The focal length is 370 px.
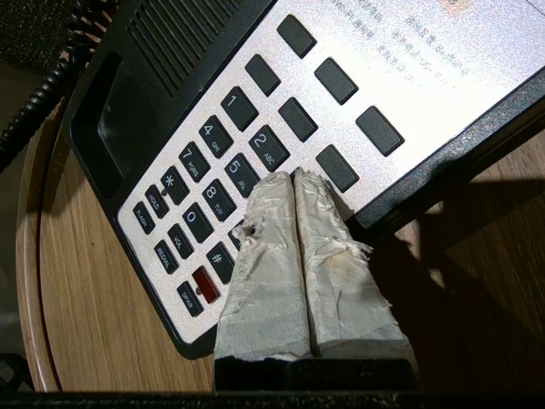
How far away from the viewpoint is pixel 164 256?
0.534 feet

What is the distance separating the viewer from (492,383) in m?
0.142

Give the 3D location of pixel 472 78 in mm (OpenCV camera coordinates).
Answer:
(54, -34, 102)

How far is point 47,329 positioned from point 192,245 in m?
0.188

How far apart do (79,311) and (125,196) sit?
0.407ft

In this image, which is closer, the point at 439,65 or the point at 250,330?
the point at 250,330

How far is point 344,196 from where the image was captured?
120 millimetres

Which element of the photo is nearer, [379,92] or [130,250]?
[379,92]

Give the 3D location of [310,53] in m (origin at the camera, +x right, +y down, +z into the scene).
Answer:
(0.012, -0.050, 0.124)

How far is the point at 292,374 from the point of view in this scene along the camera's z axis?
64 millimetres

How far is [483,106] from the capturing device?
0.332 feet

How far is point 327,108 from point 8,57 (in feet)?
1.246

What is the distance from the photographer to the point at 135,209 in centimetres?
17.1

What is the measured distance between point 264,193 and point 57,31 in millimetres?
377

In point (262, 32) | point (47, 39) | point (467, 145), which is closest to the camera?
point (467, 145)

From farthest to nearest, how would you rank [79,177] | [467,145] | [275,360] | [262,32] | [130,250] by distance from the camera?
[79,177], [130,250], [262,32], [467,145], [275,360]

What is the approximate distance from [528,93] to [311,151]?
0.200 feet

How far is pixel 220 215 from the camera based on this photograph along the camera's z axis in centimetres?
14.4

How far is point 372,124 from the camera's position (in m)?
0.114

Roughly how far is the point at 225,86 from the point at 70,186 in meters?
0.167

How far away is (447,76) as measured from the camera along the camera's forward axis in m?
0.105

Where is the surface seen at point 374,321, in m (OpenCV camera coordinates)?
(0.020, 0.024, 0.075)

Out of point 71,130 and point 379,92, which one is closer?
point 379,92
